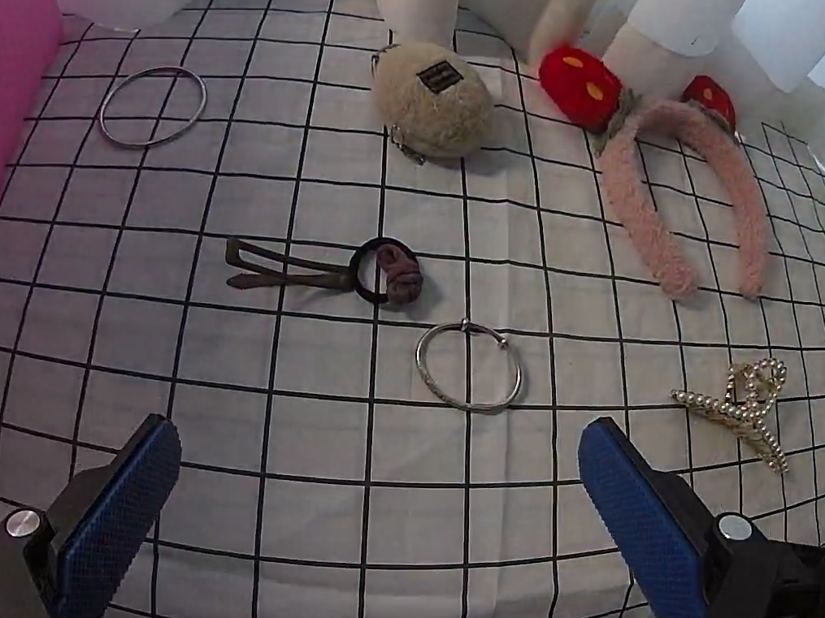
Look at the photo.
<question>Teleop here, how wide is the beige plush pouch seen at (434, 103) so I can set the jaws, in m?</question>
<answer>Close to 0.069 m.</answer>
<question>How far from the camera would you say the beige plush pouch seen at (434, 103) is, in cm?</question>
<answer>The depth is 26.0 cm.</answer>
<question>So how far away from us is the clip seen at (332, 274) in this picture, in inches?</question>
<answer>It's 9.9 in away.</answer>
